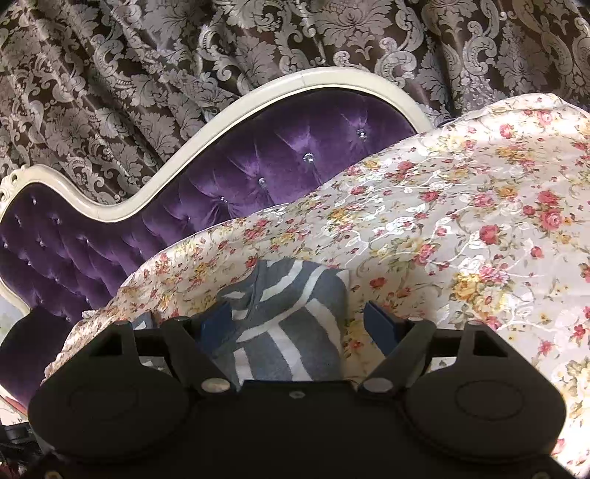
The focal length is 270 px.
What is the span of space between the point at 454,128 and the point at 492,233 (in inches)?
8.51

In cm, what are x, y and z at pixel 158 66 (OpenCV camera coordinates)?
(-27.3, -33.8, 40.4)

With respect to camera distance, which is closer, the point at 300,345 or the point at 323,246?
the point at 300,345

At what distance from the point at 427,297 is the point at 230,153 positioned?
42.3 cm

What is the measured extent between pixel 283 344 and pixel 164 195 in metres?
0.470

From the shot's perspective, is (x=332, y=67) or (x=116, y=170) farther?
(x=116, y=170)

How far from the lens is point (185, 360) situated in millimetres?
66

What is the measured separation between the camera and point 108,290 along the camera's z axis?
2.180ft

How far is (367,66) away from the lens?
0.423 meters

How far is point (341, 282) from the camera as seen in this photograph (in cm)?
25.7

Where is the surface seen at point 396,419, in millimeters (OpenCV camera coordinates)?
(20, 37, 45)

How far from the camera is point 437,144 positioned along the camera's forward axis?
361mm

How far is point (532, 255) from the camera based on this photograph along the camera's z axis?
0.169 m

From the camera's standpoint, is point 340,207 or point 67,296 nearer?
point 340,207

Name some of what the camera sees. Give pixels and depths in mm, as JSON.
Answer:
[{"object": "patterned curtain", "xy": [148, 55], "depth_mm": 379}]

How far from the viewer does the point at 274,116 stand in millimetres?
453

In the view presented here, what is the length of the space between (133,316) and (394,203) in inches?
18.94

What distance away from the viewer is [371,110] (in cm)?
43.0
